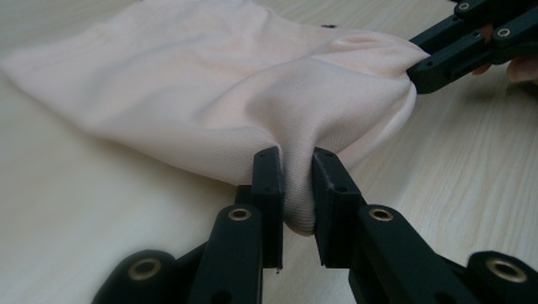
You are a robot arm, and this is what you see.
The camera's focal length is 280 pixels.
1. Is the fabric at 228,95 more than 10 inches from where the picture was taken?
No
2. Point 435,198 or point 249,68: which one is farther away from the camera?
I think point 249,68.
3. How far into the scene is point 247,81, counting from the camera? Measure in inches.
Roughly 6.1 inches.
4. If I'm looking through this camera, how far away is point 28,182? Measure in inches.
Its depth is about 5.9 inches.
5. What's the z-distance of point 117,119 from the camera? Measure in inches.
Its depth is about 6.5 inches.
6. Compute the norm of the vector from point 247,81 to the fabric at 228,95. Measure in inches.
Somewhere around 0.5 inches.
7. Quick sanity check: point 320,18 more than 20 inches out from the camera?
No
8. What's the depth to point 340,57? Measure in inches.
Point 340,57 sits about 6.6 inches away.
